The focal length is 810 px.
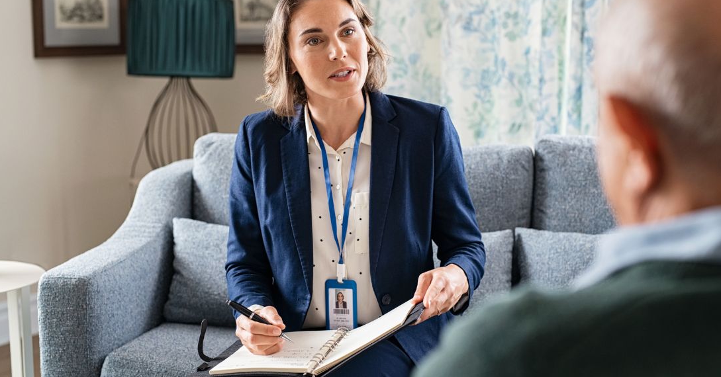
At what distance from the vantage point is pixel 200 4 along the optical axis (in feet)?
11.0

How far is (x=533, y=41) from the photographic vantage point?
10.6ft

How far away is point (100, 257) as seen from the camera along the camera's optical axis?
2.27 m

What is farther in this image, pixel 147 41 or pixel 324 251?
pixel 147 41

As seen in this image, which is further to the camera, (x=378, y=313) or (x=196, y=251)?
(x=196, y=251)

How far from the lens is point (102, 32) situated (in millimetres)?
3649

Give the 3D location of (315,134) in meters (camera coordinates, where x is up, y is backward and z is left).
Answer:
(0.13, -1.95, 0.11)

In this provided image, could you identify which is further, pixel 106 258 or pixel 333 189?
pixel 106 258

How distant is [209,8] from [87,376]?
1746mm

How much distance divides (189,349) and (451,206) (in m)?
0.84

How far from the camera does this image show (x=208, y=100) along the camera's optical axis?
13.6ft

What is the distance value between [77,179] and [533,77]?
2053mm

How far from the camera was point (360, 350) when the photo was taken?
153 centimetres

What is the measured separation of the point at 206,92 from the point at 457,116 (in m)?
1.41

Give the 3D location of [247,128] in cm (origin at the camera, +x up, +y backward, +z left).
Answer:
(15, -202, 28)

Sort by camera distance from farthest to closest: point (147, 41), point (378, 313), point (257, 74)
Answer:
point (257, 74), point (147, 41), point (378, 313)

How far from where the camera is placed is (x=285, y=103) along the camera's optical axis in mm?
2037

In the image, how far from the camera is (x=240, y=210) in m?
1.99

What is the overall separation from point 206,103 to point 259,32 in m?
0.47

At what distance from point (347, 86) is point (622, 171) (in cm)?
131

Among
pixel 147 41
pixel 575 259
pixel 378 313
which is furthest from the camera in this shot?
pixel 147 41

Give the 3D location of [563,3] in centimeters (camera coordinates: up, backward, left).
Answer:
(72, -314, -79)

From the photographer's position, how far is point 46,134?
350cm
